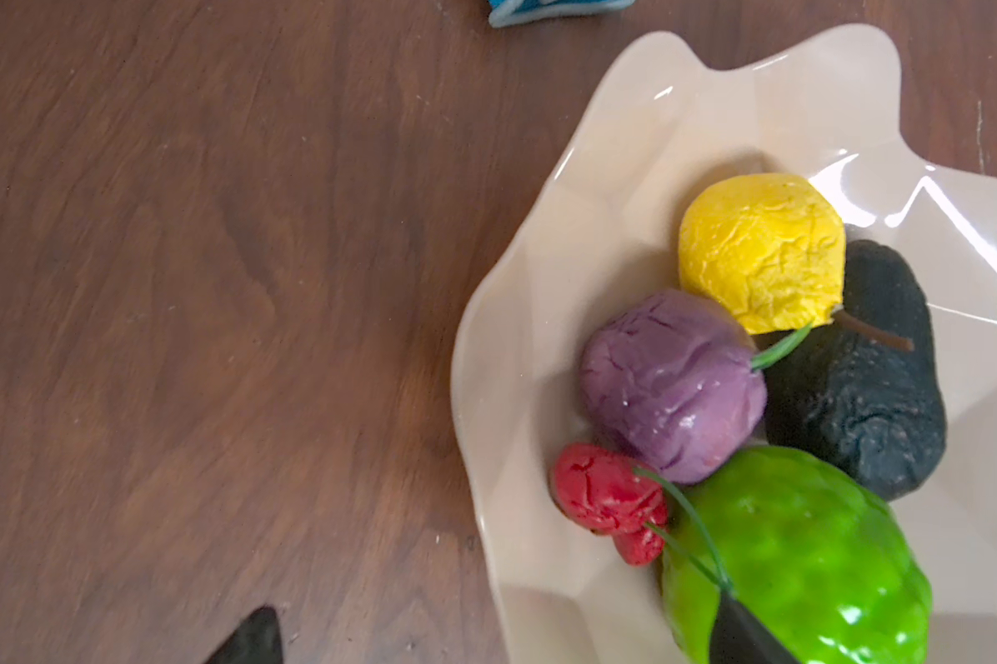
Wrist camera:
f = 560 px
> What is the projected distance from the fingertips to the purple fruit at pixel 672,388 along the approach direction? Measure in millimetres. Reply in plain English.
The purple fruit at pixel 672,388 lies ahead of the gripper tips, along the gripper axis, by 79 millimetres.
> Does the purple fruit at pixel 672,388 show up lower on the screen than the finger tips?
Nope.
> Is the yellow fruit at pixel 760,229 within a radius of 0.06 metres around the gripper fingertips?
nope
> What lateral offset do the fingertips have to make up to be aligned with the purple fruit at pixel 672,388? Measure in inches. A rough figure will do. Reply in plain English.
The arm's lateral step to align the jaws with the purple fruit at pixel 672,388 is 2 inches right.
